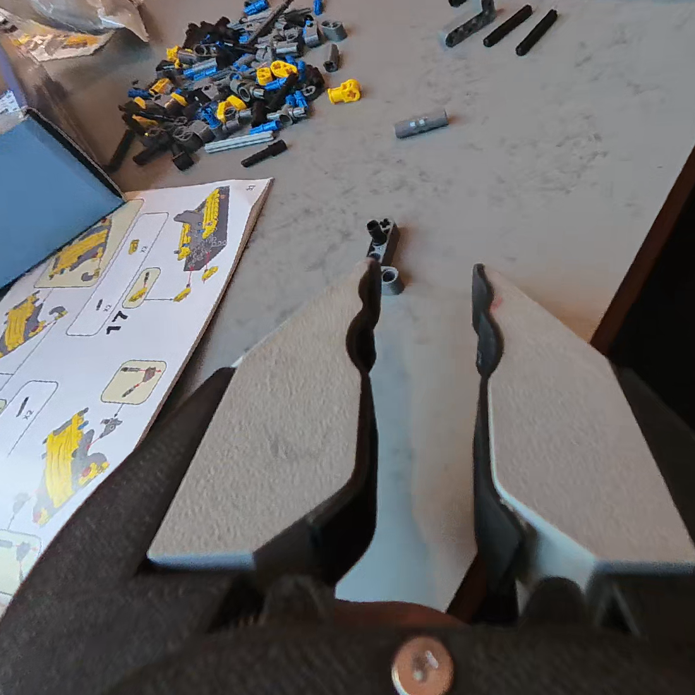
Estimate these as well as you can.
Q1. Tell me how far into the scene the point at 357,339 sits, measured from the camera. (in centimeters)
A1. 10.4 cm.

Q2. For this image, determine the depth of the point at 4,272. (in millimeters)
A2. 273 mm.

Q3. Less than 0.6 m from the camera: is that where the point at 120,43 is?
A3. Yes.

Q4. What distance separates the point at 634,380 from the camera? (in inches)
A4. 3.3 in.

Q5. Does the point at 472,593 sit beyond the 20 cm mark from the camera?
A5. No.

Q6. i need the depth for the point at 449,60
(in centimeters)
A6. 23.9 cm.

